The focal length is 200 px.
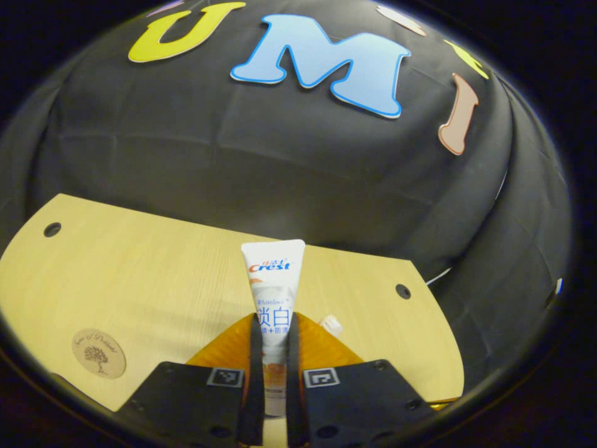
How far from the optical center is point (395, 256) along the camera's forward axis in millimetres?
658

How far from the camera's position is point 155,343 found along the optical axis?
6.73 inches

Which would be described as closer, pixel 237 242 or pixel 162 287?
pixel 162 287

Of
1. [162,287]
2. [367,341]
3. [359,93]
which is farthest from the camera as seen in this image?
[359,93]

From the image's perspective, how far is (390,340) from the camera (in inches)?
12.14

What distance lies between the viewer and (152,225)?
353 mm

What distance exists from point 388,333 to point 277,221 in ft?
1.345

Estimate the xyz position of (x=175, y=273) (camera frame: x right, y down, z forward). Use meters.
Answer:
(-0.216, 0.101, 0.291)

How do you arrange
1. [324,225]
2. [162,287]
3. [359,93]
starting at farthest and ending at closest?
[324,225] > [359,93] > [162,287]

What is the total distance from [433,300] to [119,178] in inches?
40.09

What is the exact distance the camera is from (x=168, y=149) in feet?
1.197

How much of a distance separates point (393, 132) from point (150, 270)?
2.089 ft

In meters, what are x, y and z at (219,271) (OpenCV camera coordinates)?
(-0.146, 0.102, 0.336)

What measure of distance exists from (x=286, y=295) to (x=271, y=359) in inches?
1.98

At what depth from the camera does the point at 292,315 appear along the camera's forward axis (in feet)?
0.392

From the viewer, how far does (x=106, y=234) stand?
268mm

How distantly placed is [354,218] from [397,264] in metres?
0.239

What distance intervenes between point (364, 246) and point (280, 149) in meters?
0.417

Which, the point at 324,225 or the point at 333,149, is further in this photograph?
the point at 324,225

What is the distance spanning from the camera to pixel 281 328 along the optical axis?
109 mm

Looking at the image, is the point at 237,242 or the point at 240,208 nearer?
the point at 237,242

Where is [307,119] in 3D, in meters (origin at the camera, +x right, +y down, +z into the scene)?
(0.027, -0.265, 0.383)

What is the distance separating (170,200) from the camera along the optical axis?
0.432 metres
